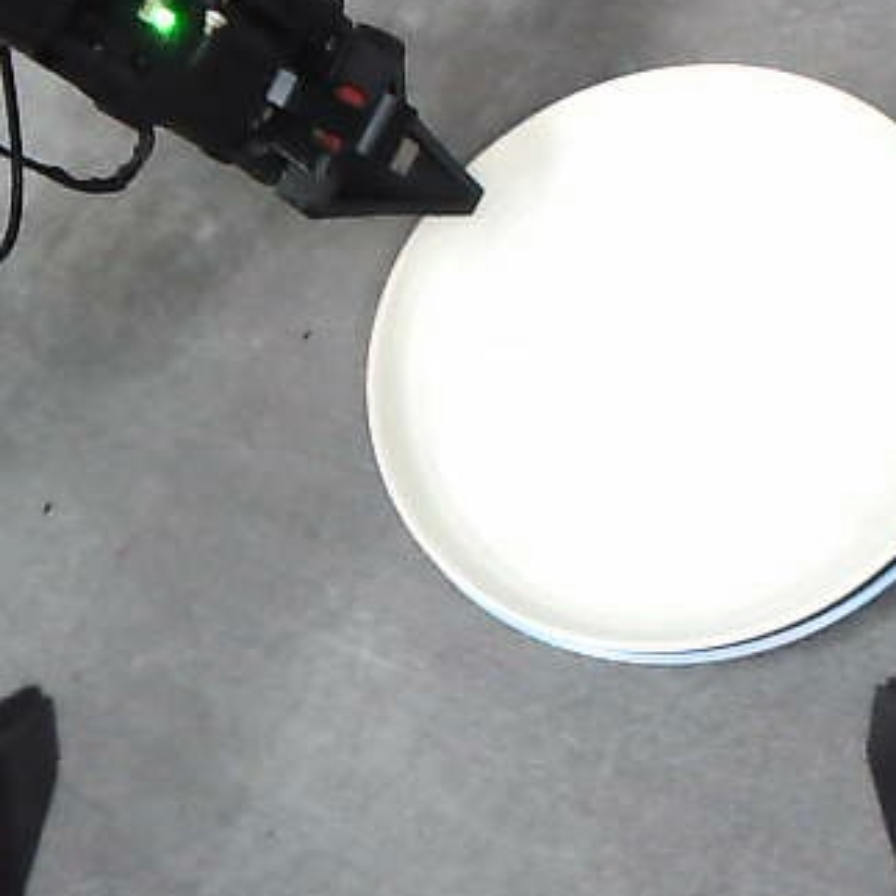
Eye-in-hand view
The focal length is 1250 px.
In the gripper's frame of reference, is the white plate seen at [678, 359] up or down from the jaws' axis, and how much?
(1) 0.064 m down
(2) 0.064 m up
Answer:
1
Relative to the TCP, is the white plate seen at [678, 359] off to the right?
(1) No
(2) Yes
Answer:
2
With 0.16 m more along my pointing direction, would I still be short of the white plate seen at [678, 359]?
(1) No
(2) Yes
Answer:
2
